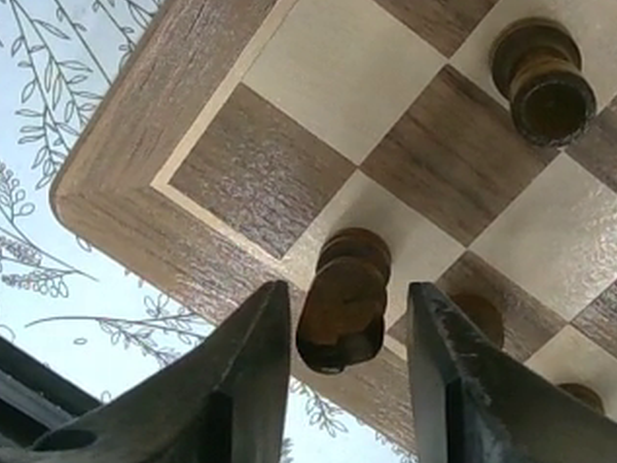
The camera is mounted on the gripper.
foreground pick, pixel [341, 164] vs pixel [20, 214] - Pixel [341, 164]
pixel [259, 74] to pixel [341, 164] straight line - 2.6 cm
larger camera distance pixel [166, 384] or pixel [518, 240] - Pixel [518, 240]
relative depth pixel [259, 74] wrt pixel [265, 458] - 4.9 cm
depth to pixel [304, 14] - 14.9 cm
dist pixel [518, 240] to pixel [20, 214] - 13.3 cm
